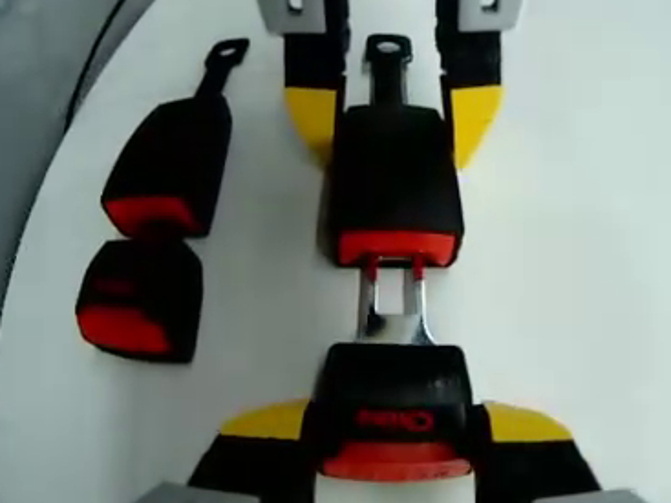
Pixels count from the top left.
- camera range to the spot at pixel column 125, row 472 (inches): 5.1
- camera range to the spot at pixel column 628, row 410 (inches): 4.7
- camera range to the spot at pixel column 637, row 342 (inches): 5.2
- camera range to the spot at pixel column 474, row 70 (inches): 5.0
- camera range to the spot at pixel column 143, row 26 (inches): 10.9
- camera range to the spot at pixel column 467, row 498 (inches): 4.6
